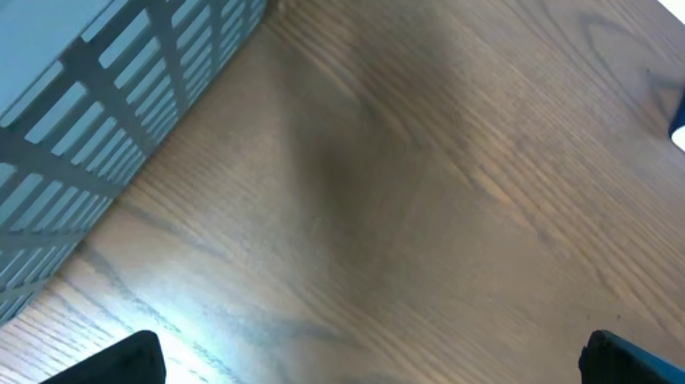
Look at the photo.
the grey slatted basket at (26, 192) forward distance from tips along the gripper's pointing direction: 9 centimetres.
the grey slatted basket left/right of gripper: Left.
